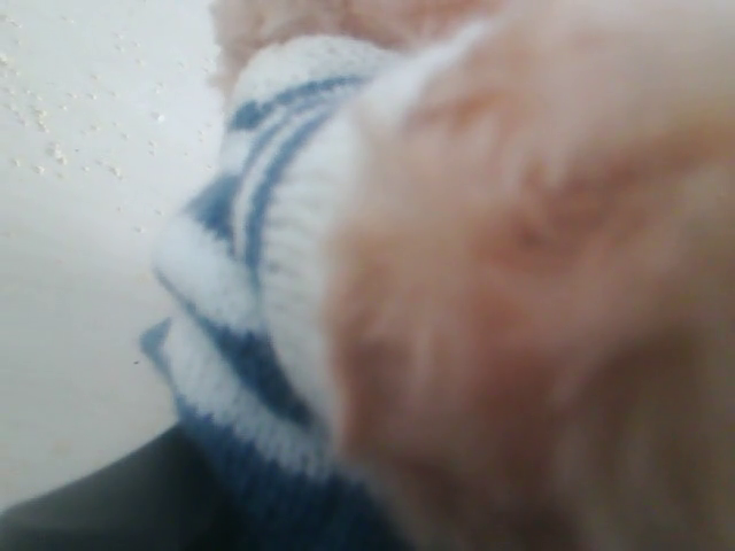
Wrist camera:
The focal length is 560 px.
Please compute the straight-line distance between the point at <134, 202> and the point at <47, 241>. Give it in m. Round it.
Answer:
0.04 m
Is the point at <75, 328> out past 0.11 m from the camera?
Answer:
yes
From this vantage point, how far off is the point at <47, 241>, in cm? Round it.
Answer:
21 cm
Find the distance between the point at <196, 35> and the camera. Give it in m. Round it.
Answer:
0.31 m
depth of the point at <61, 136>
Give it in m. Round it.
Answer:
0.23 m
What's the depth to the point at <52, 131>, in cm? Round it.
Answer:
23 cm
